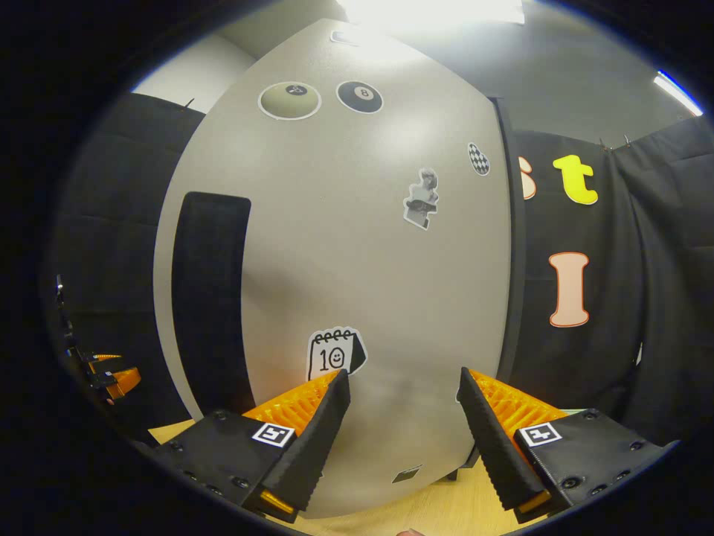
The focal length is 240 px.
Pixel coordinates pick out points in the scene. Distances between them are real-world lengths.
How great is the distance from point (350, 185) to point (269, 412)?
15.3 cm

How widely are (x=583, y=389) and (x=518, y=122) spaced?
1312 millimetres

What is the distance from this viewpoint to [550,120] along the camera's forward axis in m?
0.627

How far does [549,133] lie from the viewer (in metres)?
0.632

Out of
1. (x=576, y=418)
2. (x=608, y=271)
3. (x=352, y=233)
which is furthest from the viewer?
(x=608, y=271)

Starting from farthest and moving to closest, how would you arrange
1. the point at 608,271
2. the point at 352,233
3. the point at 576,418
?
the point at 608,271
the point at 352,233
the point at 576,418

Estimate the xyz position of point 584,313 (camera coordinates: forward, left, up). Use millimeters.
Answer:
(514, -756, -175)

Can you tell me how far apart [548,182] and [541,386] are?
87.9 centimetres

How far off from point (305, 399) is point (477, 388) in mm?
93

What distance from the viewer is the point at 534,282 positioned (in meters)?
0.624

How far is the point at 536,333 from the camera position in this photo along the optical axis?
59.3cm

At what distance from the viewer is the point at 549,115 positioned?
2.056ft

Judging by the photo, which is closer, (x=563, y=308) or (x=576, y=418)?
(x=576, y=418)

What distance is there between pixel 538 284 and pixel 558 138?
0.784 meters

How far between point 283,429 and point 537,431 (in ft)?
0.316

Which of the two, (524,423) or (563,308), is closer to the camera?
(524,423)

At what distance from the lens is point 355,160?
0.483 feet

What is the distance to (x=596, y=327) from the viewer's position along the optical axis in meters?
0.475

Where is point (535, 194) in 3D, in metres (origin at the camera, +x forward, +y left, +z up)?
(0.654, -0.638, 0.320)

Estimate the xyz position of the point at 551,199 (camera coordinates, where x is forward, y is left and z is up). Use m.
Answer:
(0.624, -0.697, 0.300)

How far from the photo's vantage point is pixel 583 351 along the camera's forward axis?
1.596 ft

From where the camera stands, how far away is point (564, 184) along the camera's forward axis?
60.0 centimetres
